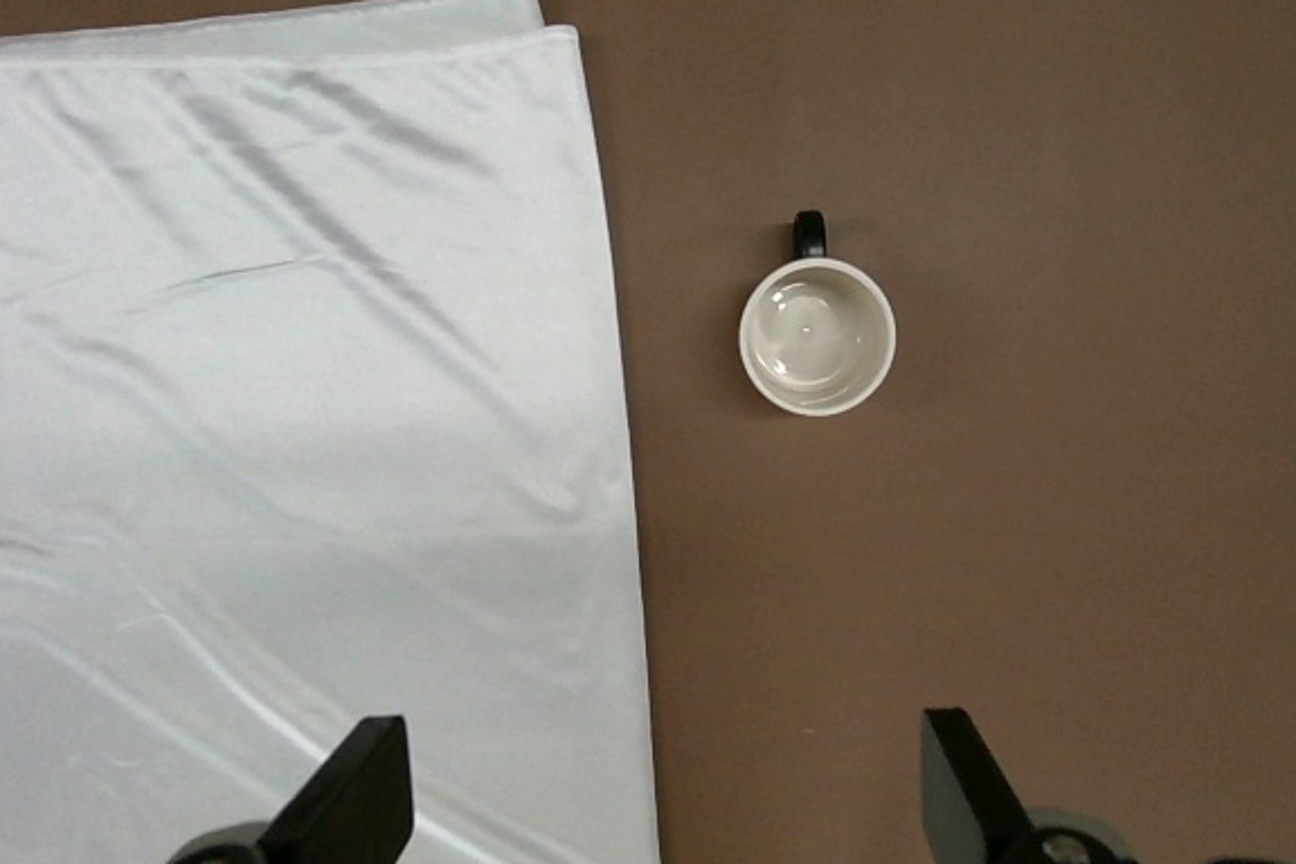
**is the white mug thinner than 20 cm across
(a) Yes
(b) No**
a

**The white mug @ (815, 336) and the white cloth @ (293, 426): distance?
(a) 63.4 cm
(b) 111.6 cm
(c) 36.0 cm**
c

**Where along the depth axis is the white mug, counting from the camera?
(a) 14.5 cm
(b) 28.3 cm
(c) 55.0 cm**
c

